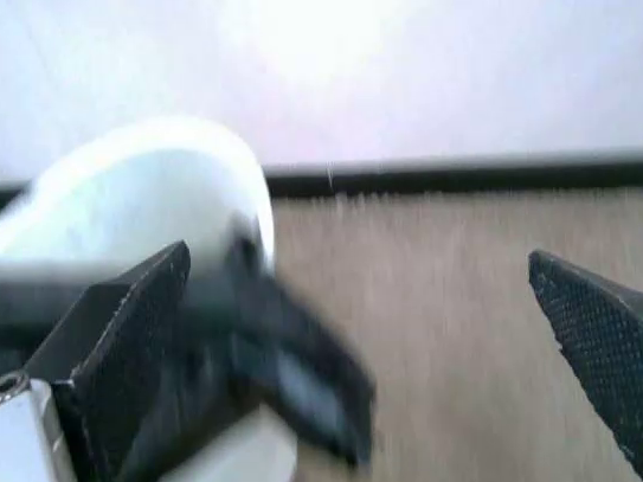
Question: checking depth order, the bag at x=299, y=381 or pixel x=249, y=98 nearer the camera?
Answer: The bag at x=299, y=381.

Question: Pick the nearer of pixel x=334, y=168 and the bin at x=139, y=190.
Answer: The bin at x=139, y=190.

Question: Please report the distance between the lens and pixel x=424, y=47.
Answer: 52.0 cm.

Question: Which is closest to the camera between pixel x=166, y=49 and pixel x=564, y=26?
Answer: Pixel x=564, y=26.

